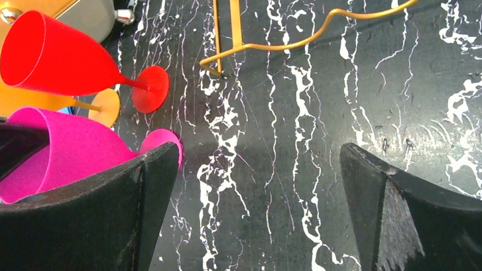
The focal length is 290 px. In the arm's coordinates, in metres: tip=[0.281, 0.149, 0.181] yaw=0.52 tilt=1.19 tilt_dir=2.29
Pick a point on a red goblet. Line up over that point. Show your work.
Red goblet: at (54, 61)
Going straight down, the gripper lands at: (337, 170)
Gap right in the picture: about -0.235 m
Gap up in the picture: about 0.106 m
Picture right, in the arm's axes = (cos(yaw), sin(yaw)) = (cos(0.52), sin(0.52)) = (0.868, 0.497)
Picture up, in the arm's axes = (-sin(yaw), cos(yaw)) = (-0.497, 0.868)
Move = gap right * picture right + gap up * picture up = -0.235 * (0.868, 0.497) + 0.106 * (-0.497, 0.868) = (-0.257, -0.025) m
Target = tip + move = (0.281, 0.149) + (-0.257, -0.025) = (0.024, 0.124) m
Length of the move = sqrt((-0.257)^2 + (-0.025)^2) = 0.258 m
Lined up to begin with (within 0.02 m)? 0.258 >= 0.02, so no
